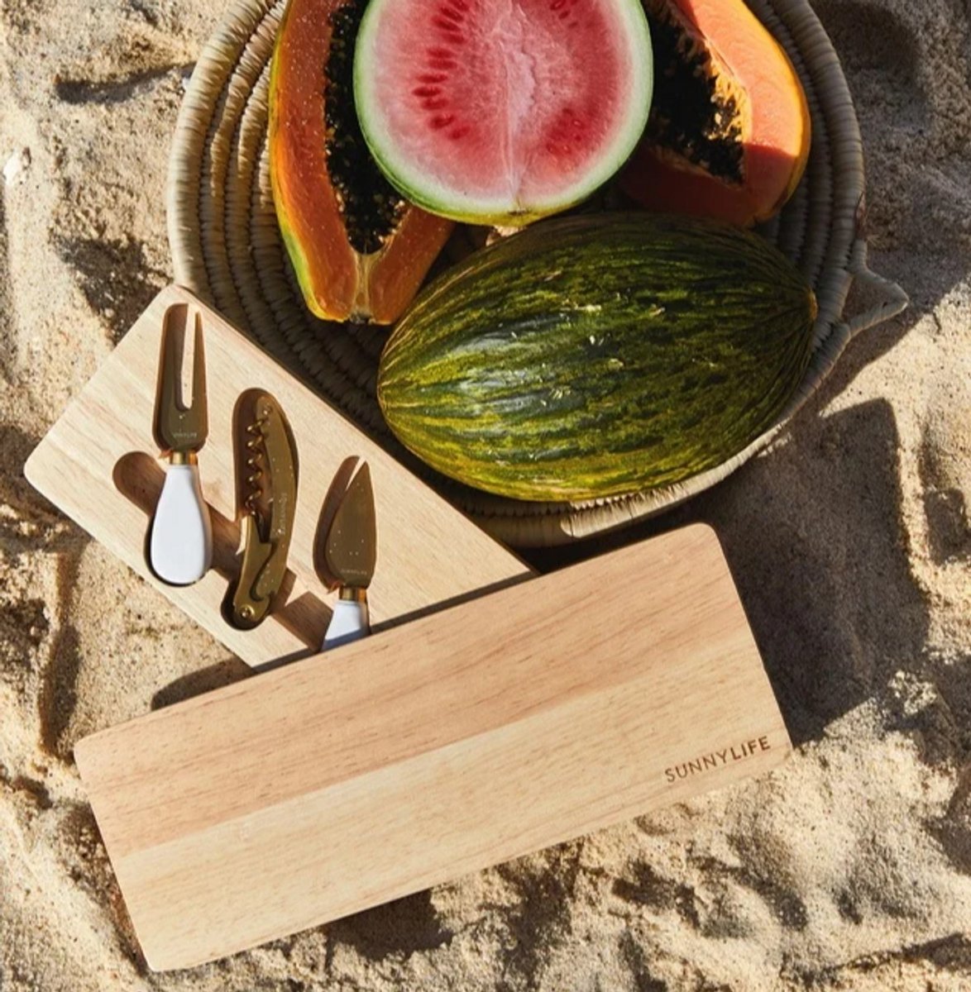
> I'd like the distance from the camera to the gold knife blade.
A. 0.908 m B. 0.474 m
A. 0.908 m
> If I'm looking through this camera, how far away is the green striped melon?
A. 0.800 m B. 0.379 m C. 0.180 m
A. 0.800 m
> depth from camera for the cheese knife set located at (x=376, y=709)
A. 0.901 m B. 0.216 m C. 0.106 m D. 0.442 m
A. 0.901 m
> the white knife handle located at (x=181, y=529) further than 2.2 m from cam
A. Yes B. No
B. No
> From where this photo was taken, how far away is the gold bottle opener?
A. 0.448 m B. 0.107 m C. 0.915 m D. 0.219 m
C. 0.915 m
